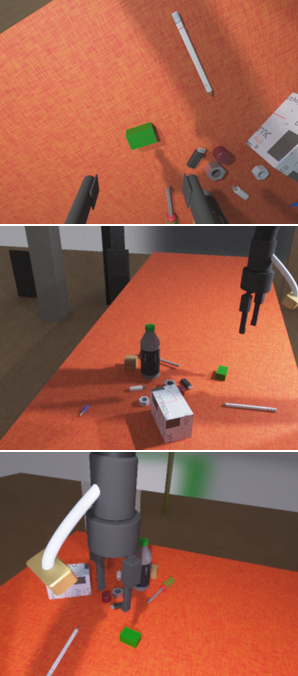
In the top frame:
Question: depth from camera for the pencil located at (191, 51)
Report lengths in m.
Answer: 0.264 meters.

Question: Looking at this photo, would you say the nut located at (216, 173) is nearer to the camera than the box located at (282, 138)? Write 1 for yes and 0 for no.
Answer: 0

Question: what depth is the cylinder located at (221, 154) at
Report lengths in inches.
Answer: 12.7 inches.

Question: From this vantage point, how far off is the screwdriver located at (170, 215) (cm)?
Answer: 38.0 centimeters.

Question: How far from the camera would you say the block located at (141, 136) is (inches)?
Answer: 11.5 inches.

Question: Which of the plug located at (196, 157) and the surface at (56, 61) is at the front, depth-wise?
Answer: The surface at (56, 61).

